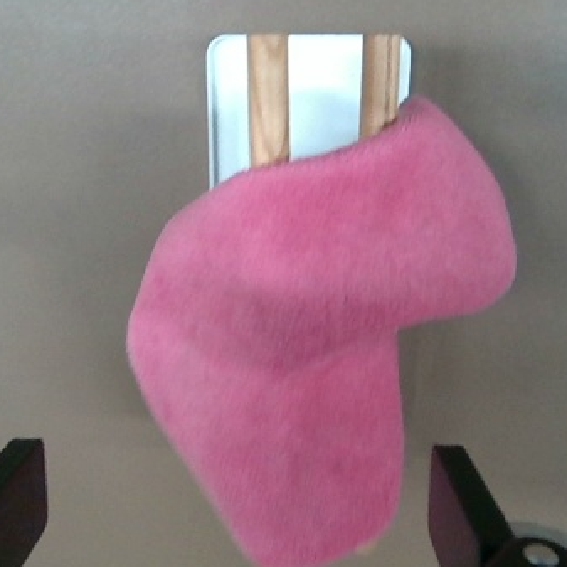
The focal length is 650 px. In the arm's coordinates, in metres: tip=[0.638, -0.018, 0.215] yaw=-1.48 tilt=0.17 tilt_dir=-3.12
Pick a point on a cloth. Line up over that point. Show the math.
Cloth: at (327, 328)
Going straight down, the gripper lands at: (256, 340)
Offset right in the image ≈ 0.027 m
Offset up in the image ≈ 0.004 m
Image right, in the arm's axes = (cos(yaw), sin(yaw)) = (cos(-1.48), sin(-1.48)) = (0.091, -0.996)
Image up, in the arm's axes = (-sin(yaw), cos(yaw)) = (0.996, 0.091)
Move = offset right * image right + offset up * image up = 0.027 * (0.091, -0.996) + 0.004 * (0.996, 0.091) = (0.006, -0.027) m
Target = tip + move = (0.638, -0.018) + (0.006, -0.027) = (0.644, -0.045) m
Distance to move = sqrt(0.006^2 + (-0.027)^2) = 0.028 m
Already lined up (within 0.02 m)? 0.028 >= 0.02, so no
